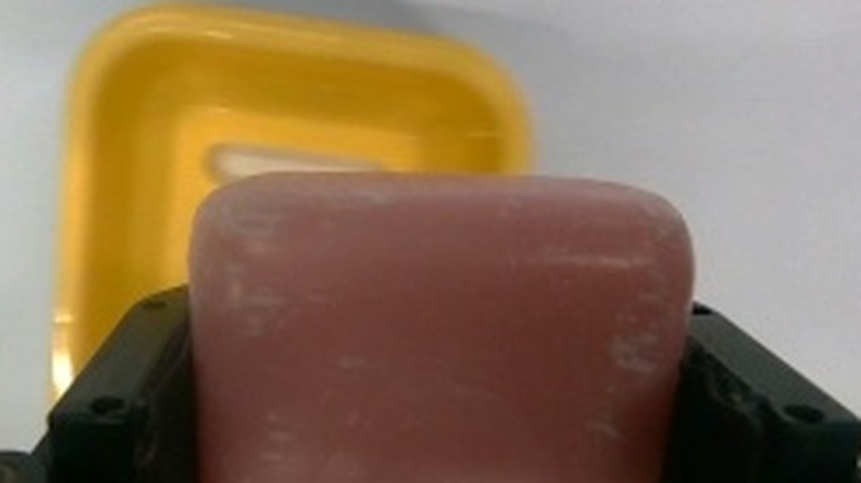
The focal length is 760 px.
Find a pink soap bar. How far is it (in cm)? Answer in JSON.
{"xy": [439, 316], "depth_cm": 6.4}
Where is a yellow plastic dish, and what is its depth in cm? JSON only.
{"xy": [222, 92], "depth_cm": 16.7}
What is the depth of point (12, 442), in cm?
20.1
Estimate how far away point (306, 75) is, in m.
0.158
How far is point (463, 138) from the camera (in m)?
0.161
